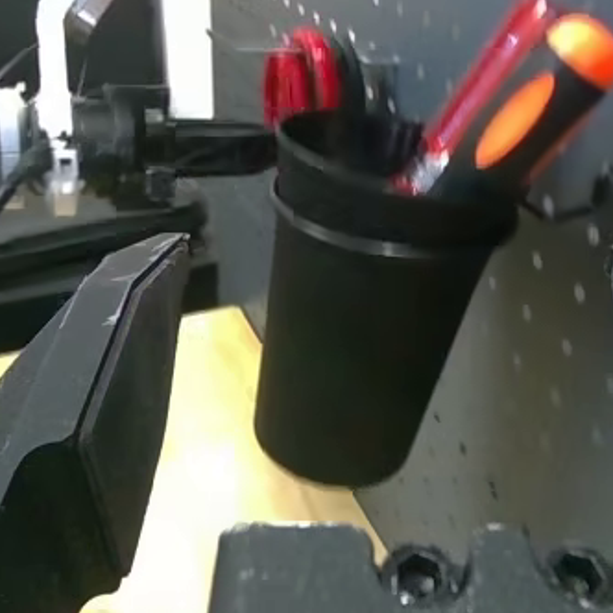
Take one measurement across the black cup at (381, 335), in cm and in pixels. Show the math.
Real size ≈ 13.1 cm
Opposite edges: (366, 484), (403, 123)
Size in the image = √((403 − 366)² + (484 − 123)²) = 363 px
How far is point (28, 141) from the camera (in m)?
0.382
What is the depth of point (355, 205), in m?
0.208
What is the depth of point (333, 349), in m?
0.234
